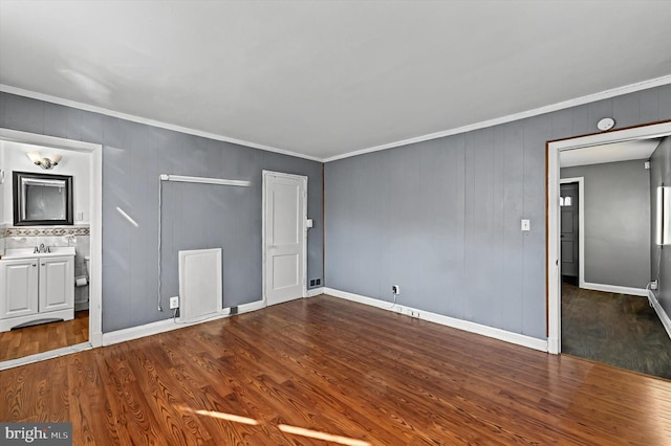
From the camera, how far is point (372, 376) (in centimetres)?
265

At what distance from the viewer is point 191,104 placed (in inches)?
122

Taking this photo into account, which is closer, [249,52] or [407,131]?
[249,52]

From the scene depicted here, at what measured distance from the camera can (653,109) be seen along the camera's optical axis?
2594 millimetres

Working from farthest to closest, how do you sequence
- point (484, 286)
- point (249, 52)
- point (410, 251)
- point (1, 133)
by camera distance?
1. point (410, 251)
2. point (484, 286)
3. point (1, 133)
4. point (249, 52)

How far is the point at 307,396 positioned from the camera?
7.71 feet

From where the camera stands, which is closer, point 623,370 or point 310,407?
point 310,407

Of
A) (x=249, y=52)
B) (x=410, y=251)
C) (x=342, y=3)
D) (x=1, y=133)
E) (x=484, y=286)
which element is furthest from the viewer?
(x=410, y=251)

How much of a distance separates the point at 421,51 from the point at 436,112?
4.22 ft

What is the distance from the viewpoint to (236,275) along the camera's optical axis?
4391 mm

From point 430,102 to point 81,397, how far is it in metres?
3.94

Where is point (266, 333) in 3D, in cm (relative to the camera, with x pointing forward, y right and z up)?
(364, -83, -134)

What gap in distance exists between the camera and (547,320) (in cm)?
313

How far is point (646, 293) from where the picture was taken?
5316 mm

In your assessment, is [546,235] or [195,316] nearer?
[546,235]

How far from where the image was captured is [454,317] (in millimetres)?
3879

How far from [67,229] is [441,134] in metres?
5.57

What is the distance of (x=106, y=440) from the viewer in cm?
187

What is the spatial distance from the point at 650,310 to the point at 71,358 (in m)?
7.53

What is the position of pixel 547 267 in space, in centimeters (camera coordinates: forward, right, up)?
(314, 222, -47)

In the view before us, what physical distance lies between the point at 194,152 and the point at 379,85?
261 centimetres

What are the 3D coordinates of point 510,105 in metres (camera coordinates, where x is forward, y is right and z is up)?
(3.07, 1.79, 1.21)

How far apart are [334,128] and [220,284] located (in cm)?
263
